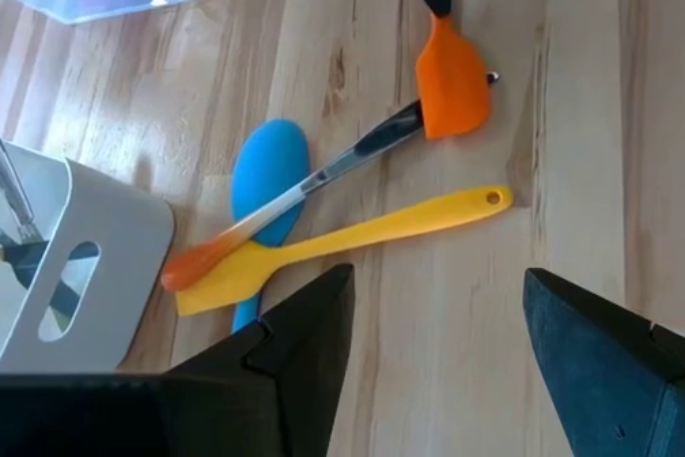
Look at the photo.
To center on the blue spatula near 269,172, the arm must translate left.
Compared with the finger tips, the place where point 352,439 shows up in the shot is lower.
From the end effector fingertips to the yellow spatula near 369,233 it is 14 centimetres.
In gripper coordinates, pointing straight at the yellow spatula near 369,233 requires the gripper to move down.
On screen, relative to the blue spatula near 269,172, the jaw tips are lower.
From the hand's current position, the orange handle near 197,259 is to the left.
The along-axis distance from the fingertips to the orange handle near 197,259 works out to 14 centimetres.
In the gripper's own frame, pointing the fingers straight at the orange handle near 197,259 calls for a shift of 13 centimetres left and 6 centimetres down.
